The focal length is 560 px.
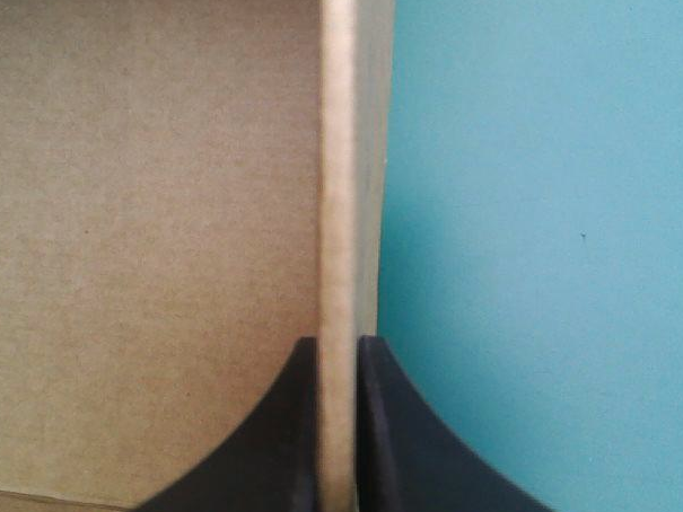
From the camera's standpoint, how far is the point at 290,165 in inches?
6.10

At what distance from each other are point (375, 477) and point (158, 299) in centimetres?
10.4

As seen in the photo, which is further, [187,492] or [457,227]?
[457,227]

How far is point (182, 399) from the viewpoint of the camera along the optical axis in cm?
16.7

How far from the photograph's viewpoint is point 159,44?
0.153 metres

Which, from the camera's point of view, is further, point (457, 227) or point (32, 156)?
point (457, 227)

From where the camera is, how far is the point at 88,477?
0.174m

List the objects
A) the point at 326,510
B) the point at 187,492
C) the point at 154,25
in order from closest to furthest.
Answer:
the point at 187,492 < the point at 326,510 < the point at 154,25

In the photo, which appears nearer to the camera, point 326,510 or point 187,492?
point 187,492

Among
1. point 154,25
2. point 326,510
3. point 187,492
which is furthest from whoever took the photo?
point 154,25

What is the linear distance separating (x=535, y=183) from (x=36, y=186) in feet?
0.699

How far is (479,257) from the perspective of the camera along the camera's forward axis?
10.68 inches

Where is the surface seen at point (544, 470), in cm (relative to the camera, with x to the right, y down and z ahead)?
(8.8, 9.4, 25.1)

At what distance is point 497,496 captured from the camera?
67mm

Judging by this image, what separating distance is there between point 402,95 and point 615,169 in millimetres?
111

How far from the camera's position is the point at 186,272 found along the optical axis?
6.35 inches

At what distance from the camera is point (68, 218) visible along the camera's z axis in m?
0.163

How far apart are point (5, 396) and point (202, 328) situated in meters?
0.068

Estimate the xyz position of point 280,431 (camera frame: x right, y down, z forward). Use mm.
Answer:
(-9, 25, 82)

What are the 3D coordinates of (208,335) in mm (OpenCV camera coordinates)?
(-39, 23, 163)

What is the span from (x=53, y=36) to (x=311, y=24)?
7.4cm

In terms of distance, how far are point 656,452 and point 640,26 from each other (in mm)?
197

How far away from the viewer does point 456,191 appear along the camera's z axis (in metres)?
0.279
